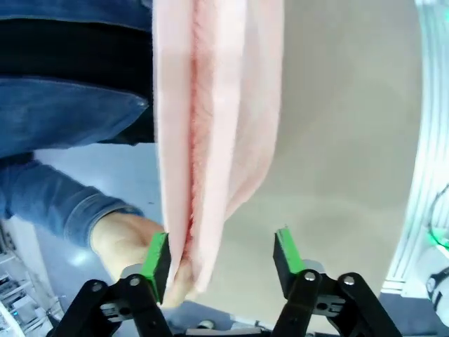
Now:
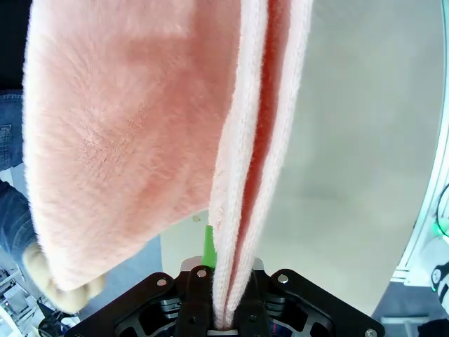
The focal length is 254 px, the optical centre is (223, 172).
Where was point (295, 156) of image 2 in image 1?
[282, 167]
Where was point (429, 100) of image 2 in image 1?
[408, 110]
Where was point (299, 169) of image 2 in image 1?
[286, 179]
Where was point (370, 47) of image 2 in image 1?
[349, 64]
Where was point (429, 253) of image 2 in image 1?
[424, 263]
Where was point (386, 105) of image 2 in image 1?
[365, 117]
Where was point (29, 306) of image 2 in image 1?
[37, 317]
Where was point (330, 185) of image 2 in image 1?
[316, 194]
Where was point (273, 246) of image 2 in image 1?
[265, 252]
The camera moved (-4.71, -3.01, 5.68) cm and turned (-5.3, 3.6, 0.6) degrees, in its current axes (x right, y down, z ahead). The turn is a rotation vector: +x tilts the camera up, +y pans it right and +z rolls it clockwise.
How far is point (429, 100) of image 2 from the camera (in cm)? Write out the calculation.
Same point in image 1: (408, 110)
Lens distortion: too large to triangulate
Depth by eye ≈ 36.2 cm
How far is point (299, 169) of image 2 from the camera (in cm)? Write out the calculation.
Same point in image 1: (286, 179)
Lens distortion: small
Without the rotation = (286, 179) rotated by (5.3, -3.6, -0.6) degrees = (269, 155)
Disparity in x = 269 - 299 = -30 px
Pixels from centre = 269 - 223 = 46 px
Depth = (focal length · move right - pixels from centre · move ahead) / disparity = (254 · (-4.71) - 46 · 5.68) / (-30) = (-1196.34 - 261.28) / (-30) = -1457.62 / (-30) = 48.6 cm
